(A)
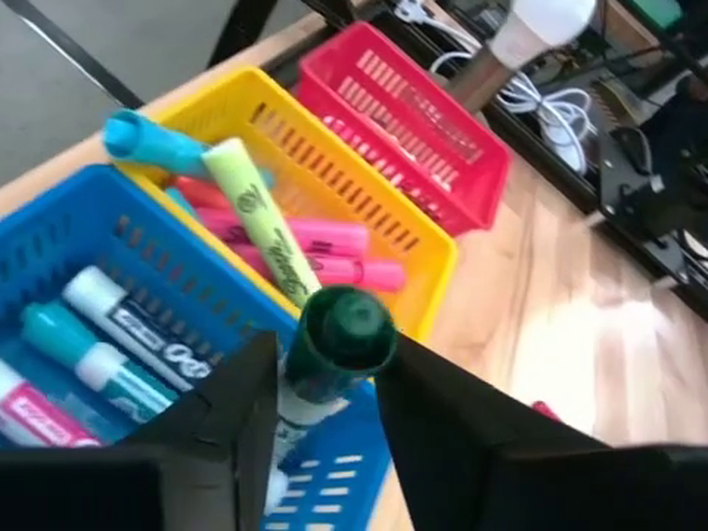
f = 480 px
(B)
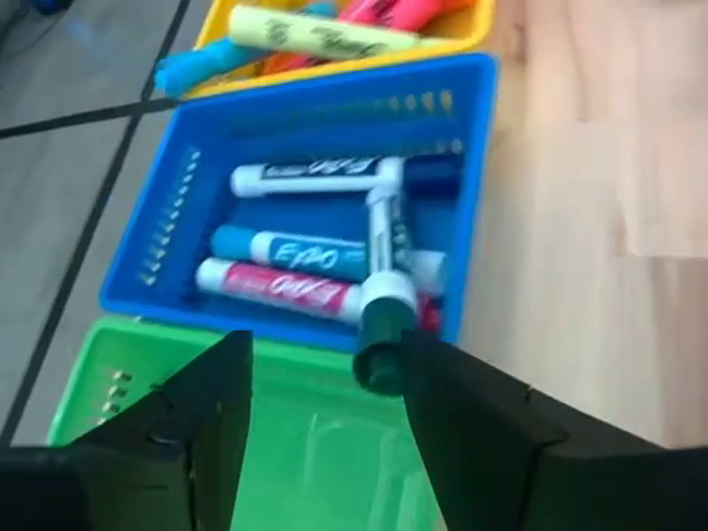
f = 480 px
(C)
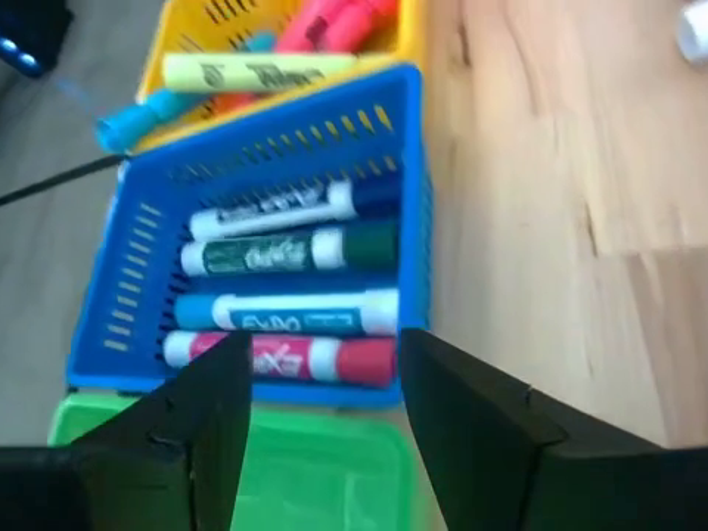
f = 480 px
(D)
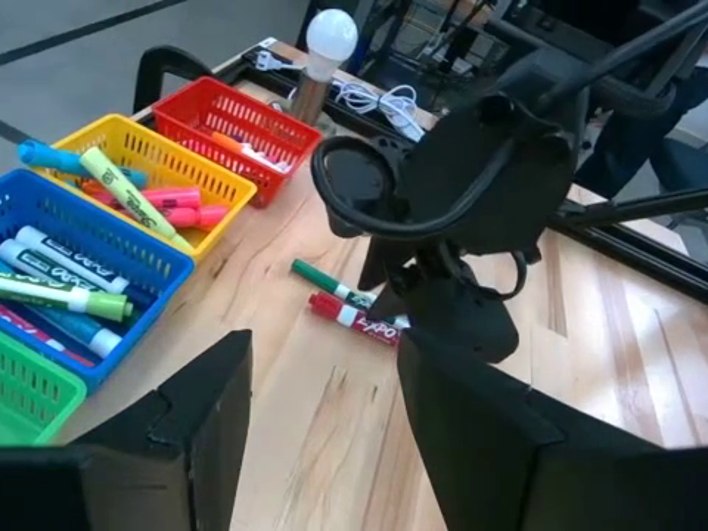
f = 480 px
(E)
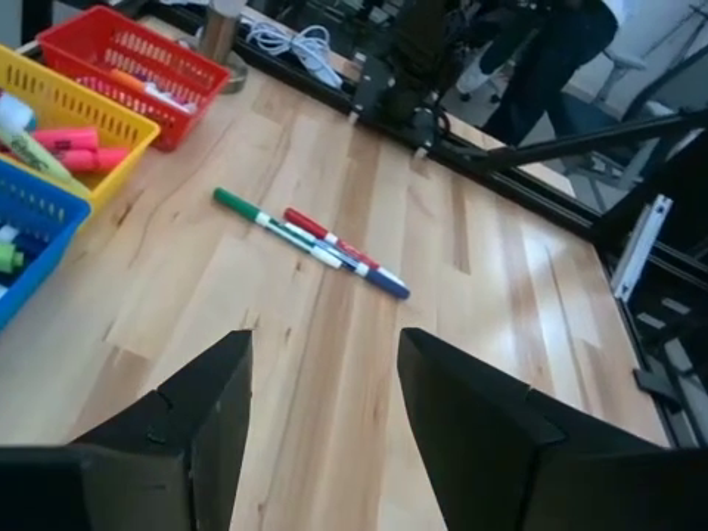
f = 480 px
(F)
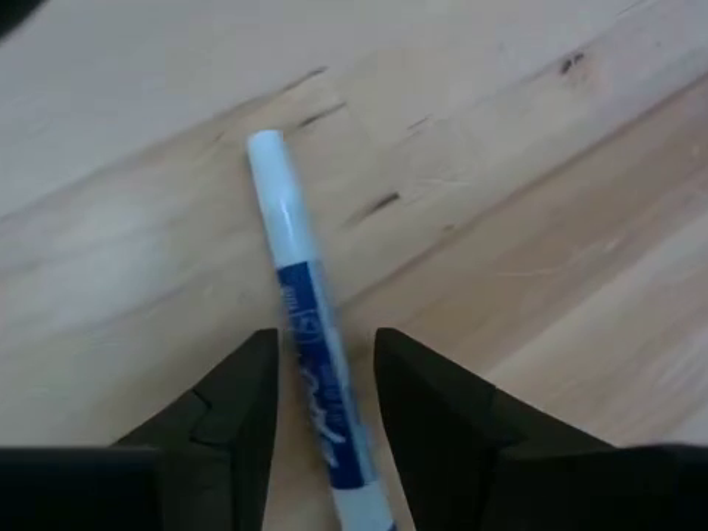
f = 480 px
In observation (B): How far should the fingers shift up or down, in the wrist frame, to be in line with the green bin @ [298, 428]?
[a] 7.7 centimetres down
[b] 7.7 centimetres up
a

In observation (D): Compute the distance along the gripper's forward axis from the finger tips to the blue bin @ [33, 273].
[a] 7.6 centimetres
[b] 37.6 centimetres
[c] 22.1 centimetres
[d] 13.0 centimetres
c

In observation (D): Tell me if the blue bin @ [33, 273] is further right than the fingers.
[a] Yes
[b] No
b

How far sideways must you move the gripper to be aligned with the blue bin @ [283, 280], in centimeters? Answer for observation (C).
1.2 centimetres left.

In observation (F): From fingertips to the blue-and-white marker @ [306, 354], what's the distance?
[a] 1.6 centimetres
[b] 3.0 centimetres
a

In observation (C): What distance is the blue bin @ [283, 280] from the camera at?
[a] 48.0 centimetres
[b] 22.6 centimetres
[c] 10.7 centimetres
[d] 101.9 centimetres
b

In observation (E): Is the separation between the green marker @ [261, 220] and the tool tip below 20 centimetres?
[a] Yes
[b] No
b

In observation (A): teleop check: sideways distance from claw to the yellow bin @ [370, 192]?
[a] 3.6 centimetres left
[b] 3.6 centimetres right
b

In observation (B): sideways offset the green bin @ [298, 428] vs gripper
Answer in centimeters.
0.5 centimetres left.

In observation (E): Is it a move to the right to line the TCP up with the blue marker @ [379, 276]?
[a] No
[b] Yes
b

